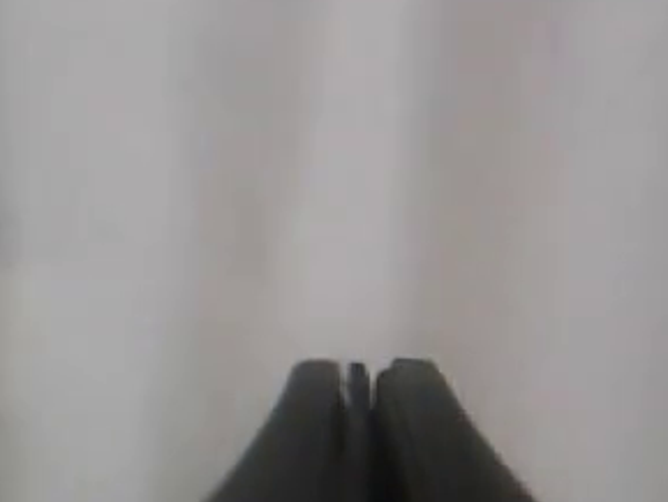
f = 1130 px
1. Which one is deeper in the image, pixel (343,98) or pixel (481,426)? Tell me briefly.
Probably pixel (481,426).
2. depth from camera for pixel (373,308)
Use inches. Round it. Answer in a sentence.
I'd say 23 inches.
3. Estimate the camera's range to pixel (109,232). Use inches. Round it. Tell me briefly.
21 inches from the camera.
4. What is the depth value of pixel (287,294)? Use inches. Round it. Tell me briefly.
Roughly 22 inches from the viewpoint.
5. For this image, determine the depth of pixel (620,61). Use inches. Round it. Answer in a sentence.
That's 22 inches.
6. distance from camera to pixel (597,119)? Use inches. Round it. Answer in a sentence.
The camera is 22 inches from pixel (597,119).
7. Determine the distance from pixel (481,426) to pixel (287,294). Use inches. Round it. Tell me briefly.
approx 5 inches
